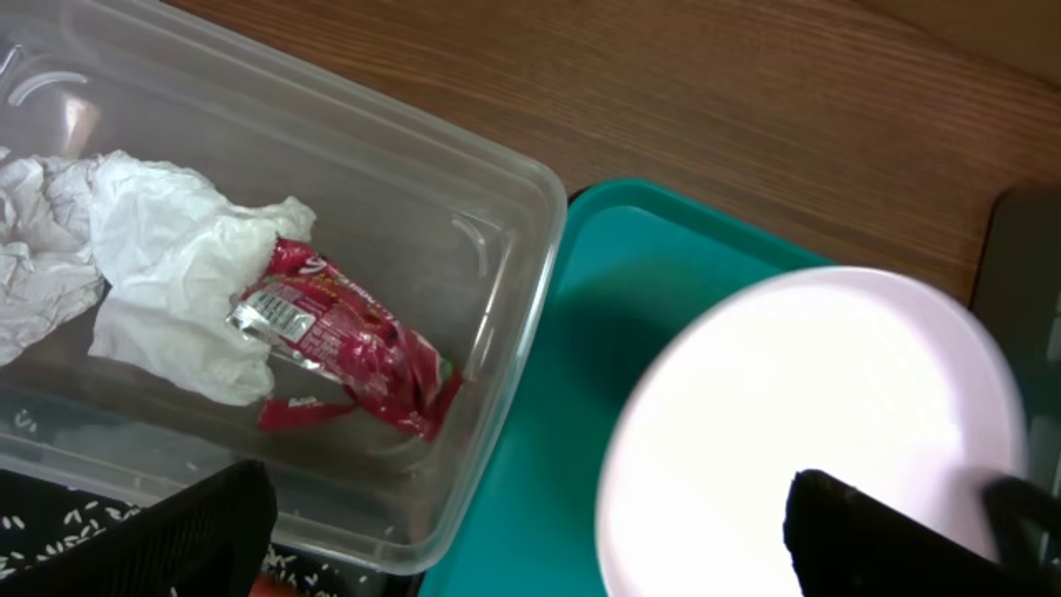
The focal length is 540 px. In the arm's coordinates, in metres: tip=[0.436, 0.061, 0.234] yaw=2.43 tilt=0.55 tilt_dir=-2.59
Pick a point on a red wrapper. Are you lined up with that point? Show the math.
Red wrapper: at (304, 309)
Where the gripper would land: (460, 381)
Offset right in the image: about -0.076 m
Offset up in the image: about 0.038 m
Image right, in the arm's axes = (cos(yaw), sin(yaw)) = (cos(2.43), sin(2.43)) = (-0.757, 0.653)
Image up, in the arm's axes = (-sin(yaw), cos(yaw)) = (-0.653, -0.757)
Move = offset right * image right + offset up * image up = -0.076 * (-0.757, 0.653) + 0.038 * (-0.653, -0.757) = (0.033, -0.078) m
New position = tip + move = (0.436, 0.061) + (0.033, -0.078) = (0.469, -0.017) m
Distance to move = sqrt(0.033^2 + (-0.078)^2) = 0.085 m
Lined up (within 0.02 m)? 0.085 >= 0.02, so no
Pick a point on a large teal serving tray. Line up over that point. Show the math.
Large teal serving tray: at (660, 256)
Where the gripper would land: (460, 381)
Offset right in the image: about 0.128 m
Offset up in the image: about 0.078 m
Image right, in the arm's axes = (cos(yaw), sin(yaw)) = (cos(2.43), sin(2.43)) = (-0.757, 0.653)
Image up, in the arm's axes = (-sin(yaw), cos(yaw)) = (-0.653, -0.757)
Move = offset right * image right + offset up * image up = 0.128 * (-0.757, 0.653) + 0.078 * (-0.653, -0.757) = (-0.148, 0.025) m
New position = tip + move = (0.436, 0.061) + (-0.148, 0.025) = (0.288, 0.086) m
Distance to move = sqrt((-0.148)^2 + 0.025^2) = 0.150 m
Lined up before the move (within 0.02 m)? 0.150 >= 0.02, so no
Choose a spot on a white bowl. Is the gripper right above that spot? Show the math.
White bowl: at (838, 375)
Where the gripper would land: (460, 381)
Offset right in the image: about 0.153 m
Offset up in the image: about 0.011 m
Image right, in the arm's axes = (cos(yaw), sin(yaw)) = (cos(2.43), sin(2.43)) = (-0.757, 0.653)
Image up, in the arm's axes = (-sin(yaw), cos(yaw)) = (-0.653, -0.757)
Move = offset right * image right + offset up * image up = 0.153 * (-0.757, 0.653) + 0.011 * (-0.653, -0.757) = (-0.123, 0.092) m
New position = tip + move = (0.436, 0.061) + (-0.123, 0.092) = (0.313, 0.153) m
Distance to move = sqrt((-0.123)^2 + 0.092^2) = 0.154 m
Lined up (within 0.02 m)? 0.154 >= 0.02, so no
